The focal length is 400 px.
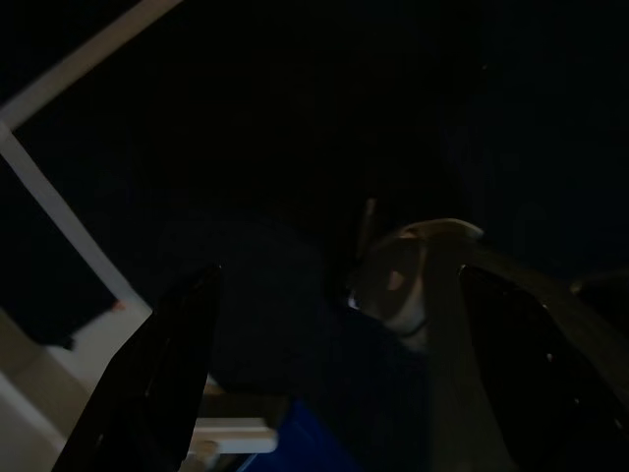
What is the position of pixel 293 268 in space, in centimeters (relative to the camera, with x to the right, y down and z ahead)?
(-4.0, 5.1, 61.8)

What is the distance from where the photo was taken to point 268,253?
2.004 ft

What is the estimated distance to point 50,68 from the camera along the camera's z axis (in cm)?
53.2

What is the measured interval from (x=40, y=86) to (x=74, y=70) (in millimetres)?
49

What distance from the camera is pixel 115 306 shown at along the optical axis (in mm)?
607

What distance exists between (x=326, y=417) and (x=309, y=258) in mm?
277

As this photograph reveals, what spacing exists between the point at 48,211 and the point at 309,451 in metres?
0.557

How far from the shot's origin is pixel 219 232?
60.3 cm

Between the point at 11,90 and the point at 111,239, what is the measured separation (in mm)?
234

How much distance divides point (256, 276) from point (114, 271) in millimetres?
211

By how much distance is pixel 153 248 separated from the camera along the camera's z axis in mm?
595

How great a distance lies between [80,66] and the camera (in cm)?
53.7

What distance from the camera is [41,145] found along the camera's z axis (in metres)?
0.551

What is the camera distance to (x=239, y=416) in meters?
0.614

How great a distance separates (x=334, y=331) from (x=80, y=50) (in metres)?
0.547

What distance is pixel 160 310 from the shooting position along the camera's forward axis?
0.083 metres

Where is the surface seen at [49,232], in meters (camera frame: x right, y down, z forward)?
(-0.393, -0.005, 0.574)

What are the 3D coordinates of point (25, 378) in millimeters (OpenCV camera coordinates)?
(-431, 207, 577)
